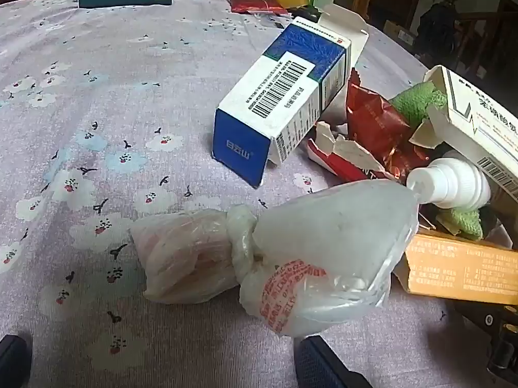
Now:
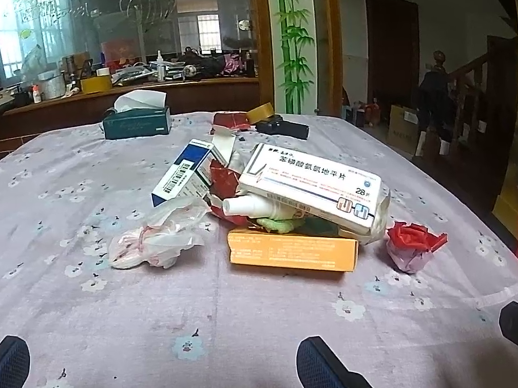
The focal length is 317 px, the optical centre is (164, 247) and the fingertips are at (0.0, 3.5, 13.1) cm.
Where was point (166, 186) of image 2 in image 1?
[255, 101]
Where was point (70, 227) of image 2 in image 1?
[34, 166]
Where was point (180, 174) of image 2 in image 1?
[285, 80]
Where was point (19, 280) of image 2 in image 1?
out of view
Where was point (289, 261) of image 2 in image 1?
[486, 292]
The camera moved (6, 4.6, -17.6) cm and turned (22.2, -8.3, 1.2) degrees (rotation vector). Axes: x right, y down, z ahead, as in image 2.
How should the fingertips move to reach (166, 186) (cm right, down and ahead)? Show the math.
In image 1: (255, 101)
Lens distortion: significant, but it mostly cancels in the depth
Without the rotation = (255, 101) rotated by (-22.2, 8.3, -1.2) degrees = (294, 227)
Parallax in x = 294 - 166 = 128 px
Pixels from centre = 294 - 164 = 130 px
Depth = (focal length * move right - pixels from centre * move ahead) / parallax = (317 * 6 - 130 * (-17.6)) / 128 = (1902 - (-2288)) / 128 = 4190 / 128 = 32.7 cm
Right of the camera = (x - centre x) * depth / focal length = (166 - 164) * 32.7 / 317 = 0.2 cm
Down from the camera = (y - centre y) * depth / focal length = (186 - 247) * 32.7 / 317 = -6.3 cm
From the fingertips = (right, down, depth) - fingertips = (0.2, -6.3, 32.7) - (0.0, 3.5, 13.1) = (0.2, -9.8, 19.6) cm
Would the fingertips close on that exact spot? no
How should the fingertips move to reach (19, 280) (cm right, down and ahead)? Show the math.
In image 1: out of view, so can't triangulate
Depth by eye: about 28.3 cm
Right of the camera: about -14.0 cm
Down from the camera: about 3.2 cm
From the fingertips = (right, down, depth) - fingertips = (-14.0, 3.2, 28.3) - (0.0, 3.5, 13.1) = (-14.0, -0.3, 15.2) cm
Would the fingertips close on that exact spot? no
